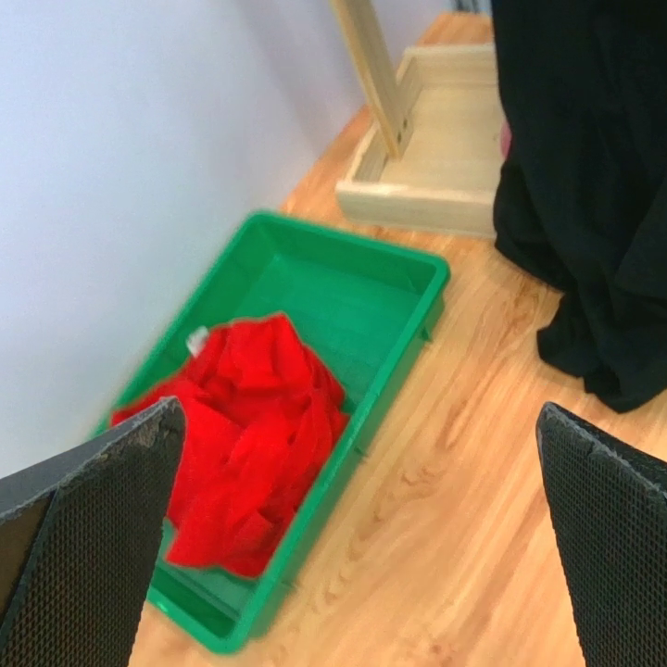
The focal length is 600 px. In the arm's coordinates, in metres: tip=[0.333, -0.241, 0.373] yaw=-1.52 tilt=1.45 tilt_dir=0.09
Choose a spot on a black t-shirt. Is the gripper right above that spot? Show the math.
Black t-shirt: at (653, 209)
Where the gripper would land: (515, 621)
Offset right in the picture ~ 0.129 m
Offset up in the picture ~ 0.205 m
Picture right, in the arm's axes = (cos(yaw), sin(yaw)) = (cos(-1.52), sin(-1.52)) = (0.051, -0.999)
Picture up, in the arm's axes = (-sin(yaw), cos(yaw)) = (0.999, 0.051)
Move = offset right * picture right + offset up * picture up = 0.129 * (0.051, -0.999) + 0.205 * (0.999, 0.051) = (0.211, -0.118) m
New position = tip + move = (0.333, -0.241) + (0.211, -0.118) = (0.544, -0.359) m
Distance to move = sqrt(0.211**2 + (-0.118)**2) = 0.242 m
Lined up (within 0.02 m)? 0.242 >= 0.02, so no
